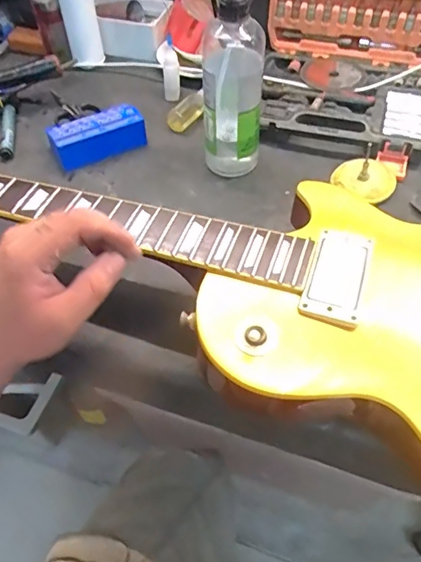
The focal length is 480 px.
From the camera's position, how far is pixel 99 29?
2.388 feet

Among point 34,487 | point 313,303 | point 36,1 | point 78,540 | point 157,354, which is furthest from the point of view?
point 34,487

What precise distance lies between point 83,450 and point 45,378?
236 millimetres

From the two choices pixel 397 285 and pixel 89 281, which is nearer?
pixel 89 281

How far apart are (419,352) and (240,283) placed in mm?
144

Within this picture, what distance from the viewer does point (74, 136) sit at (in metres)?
0.595

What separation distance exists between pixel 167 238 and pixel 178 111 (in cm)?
29.7

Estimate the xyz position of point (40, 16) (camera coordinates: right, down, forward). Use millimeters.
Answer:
(-251, -391, 720)

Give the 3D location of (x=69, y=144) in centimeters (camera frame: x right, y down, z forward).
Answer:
(-17.2, -16.5, 58.9)

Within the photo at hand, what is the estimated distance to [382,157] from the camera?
0.591 m

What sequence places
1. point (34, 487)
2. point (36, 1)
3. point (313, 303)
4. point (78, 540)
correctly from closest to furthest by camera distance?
point (313, 303), point (78, 540), point (36, 1), point (34, 487)

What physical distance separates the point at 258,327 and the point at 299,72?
47.8cm

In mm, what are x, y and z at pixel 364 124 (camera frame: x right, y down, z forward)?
(192, -194, 610)

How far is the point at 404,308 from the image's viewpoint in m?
0.372

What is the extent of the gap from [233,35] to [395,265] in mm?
280

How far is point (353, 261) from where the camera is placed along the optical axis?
1.322ft

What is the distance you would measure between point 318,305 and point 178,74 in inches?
18.36

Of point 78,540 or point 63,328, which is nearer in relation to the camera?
point 63,328

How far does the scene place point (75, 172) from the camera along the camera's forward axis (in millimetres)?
598

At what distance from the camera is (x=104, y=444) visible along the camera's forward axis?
1.111 m

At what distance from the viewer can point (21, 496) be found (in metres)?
1.092

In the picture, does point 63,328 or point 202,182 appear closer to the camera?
point 63,328

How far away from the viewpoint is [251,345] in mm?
363
